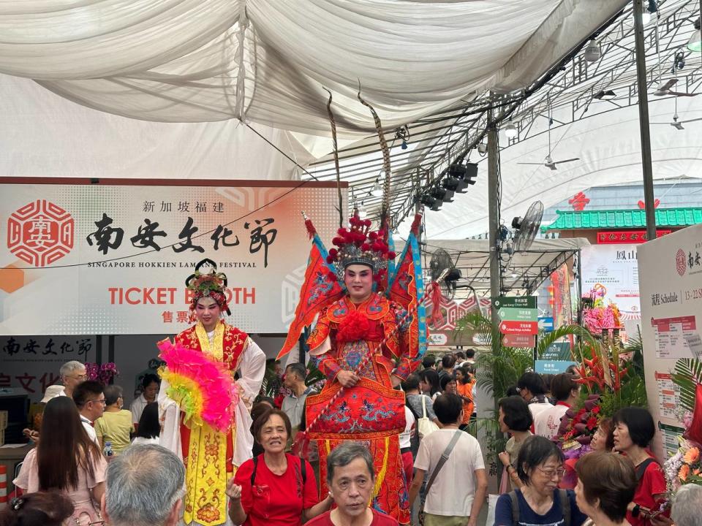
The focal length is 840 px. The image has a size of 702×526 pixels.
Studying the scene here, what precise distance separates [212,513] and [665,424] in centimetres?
280

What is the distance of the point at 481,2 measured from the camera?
4.71m

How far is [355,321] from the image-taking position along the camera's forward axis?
17.2 feet

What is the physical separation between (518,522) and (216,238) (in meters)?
5.33

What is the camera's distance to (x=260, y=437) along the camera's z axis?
393 cm

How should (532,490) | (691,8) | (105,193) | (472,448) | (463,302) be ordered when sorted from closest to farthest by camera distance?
1. (532,490)
2. (472,448)
3. (105,193)
4. (691,8)
5. (463,302)

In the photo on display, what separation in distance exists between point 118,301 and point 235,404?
2.97 metres

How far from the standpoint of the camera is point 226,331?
5770mm

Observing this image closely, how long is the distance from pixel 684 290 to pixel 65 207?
5.92 metres

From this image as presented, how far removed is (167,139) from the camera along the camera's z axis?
29.3 ft

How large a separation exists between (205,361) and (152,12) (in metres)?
2.13

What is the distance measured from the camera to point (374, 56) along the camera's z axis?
5.14 m

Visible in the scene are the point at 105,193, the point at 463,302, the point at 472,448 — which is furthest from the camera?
the point at 463,302

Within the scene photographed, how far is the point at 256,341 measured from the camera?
414 inches

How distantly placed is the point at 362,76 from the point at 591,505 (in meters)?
3.29

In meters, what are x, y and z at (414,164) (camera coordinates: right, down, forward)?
(1.14, -1.78, 15.12)

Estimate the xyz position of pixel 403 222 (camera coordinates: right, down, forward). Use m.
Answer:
(1.45, -1.12, 23.14)

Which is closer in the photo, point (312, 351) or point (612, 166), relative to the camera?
point (312, 351)

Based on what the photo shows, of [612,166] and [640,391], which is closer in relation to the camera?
[640,391]

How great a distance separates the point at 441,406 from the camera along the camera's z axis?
505 cm

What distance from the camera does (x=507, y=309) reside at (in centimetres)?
1067

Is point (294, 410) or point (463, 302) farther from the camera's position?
point (463, 302)

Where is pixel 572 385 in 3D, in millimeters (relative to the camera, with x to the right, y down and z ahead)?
(1503, 829, 5668)
